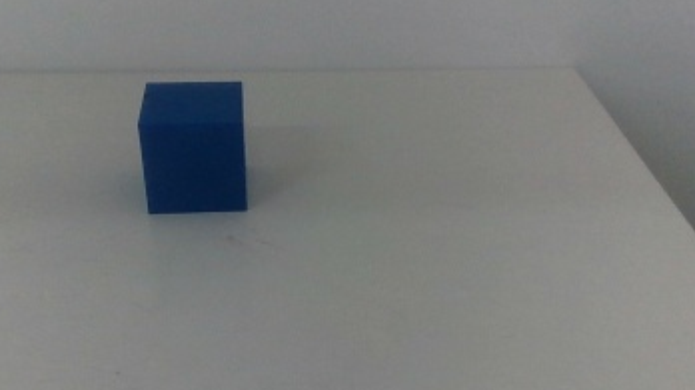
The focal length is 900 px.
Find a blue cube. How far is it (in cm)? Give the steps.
Location: (192, 111)
Edge pixels: (190, 83), (194, 211)
Size in the image = sqrt((194 - 190)^2 + (211 - 83)^2) = 128 px
Actual size ≈ 6.7 cm
Depth = focal length * actual size / size in the image = 900 * 6.7 / 128 = 47.1 cm
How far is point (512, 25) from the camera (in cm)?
64.3
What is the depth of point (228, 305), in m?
0.404
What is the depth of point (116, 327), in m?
0.389
